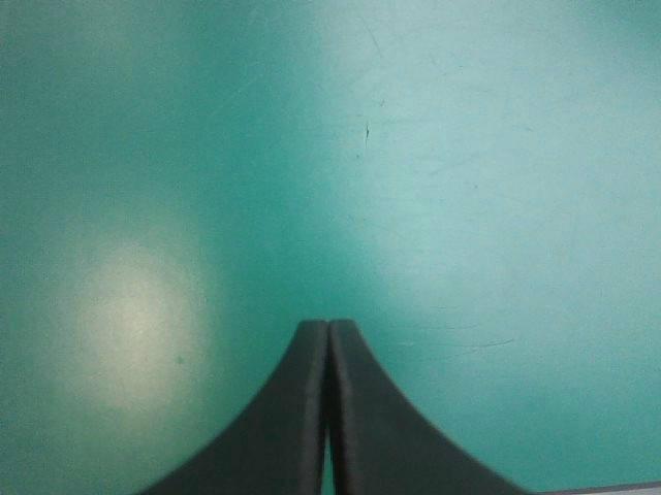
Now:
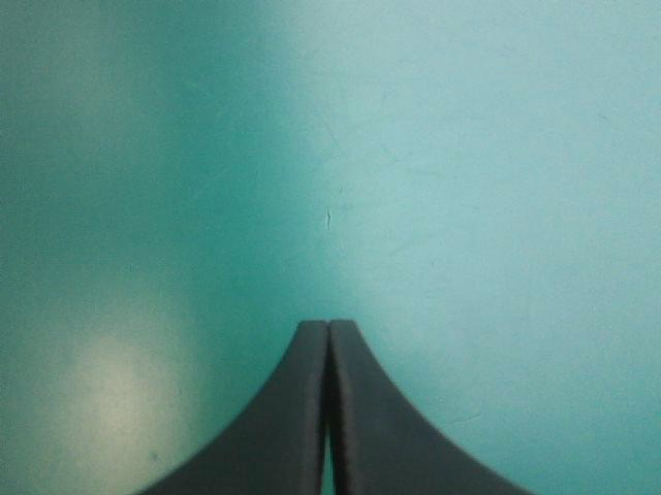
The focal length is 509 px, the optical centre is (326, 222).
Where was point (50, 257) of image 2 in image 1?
[77, 158]
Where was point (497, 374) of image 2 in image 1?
[533, 304]
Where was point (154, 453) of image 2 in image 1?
[179, 357]
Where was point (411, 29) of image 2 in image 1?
out of view
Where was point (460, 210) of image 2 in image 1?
[509, 131]
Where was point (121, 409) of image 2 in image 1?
[147, 314]
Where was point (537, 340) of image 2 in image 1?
[579, 272]
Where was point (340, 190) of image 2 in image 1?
[380, 103]
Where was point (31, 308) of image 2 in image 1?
[58, 209]
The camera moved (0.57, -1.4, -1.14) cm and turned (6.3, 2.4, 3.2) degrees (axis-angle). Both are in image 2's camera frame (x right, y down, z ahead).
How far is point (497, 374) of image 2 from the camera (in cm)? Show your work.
Same point in image 1: (533, 304)
Lens distortion: small
With the camera's turn undone = (533, 304) rotated by (-6.3, -2.4, -3.2) degrees = (519, 350)
Parallax in y = 350 - 374 = -24 px
Pixels from centre = 350 - 222 = 128 px
Depth = (focal length * move down - pixels from centre * move ahead) / parallax = (509 * (-1.4) - 128 * (-1.14)) / (-24) = (-712.6 - (-145.92)) / (-24) = -566.68 / (-24) = 23.6 cm
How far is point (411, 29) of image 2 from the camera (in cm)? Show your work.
Same point in image 1: out of view, so can't triangulate
Estimated depth ≈ 27.4 cm
